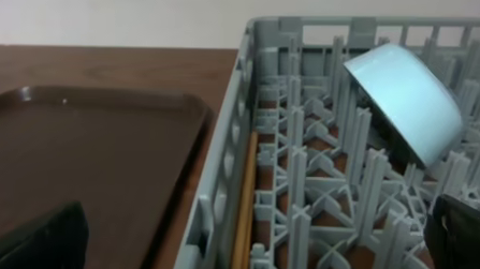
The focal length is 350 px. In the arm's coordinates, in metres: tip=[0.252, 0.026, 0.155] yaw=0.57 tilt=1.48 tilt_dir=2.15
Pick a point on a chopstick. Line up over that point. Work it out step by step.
Chopstick: at (244, 221)
Going straight down, the gripper lands: below the image
Gap right in the image ~ -0.014 m
Gap up in the image ~ 0.129 m
Image right, in the arm's axes = (cos(yaw), sin(yaw)) = (cos(0.57), sin(0.57)) = (0.842, 0.540)
Image up, in the arm's axes = (-sin(yaw), cos(yaw)) = (-0.540, 0.842)
Move = gap right * image right + gap up * image up = -0.014 * (0.842, 0.540) + 0.129 * (-0.540, 0.842) = (-0.081, 0.101) m
New position = tip + move = (0.252, 0.026) + (-0.081, 0.101) = (0.171, 0.127) m
Length of the move = sqrt((-0.081)**2 + 0.101**2) = 0.129 m
Lined up already (within 0.02 m)? 0.129 >= 0.02, so no
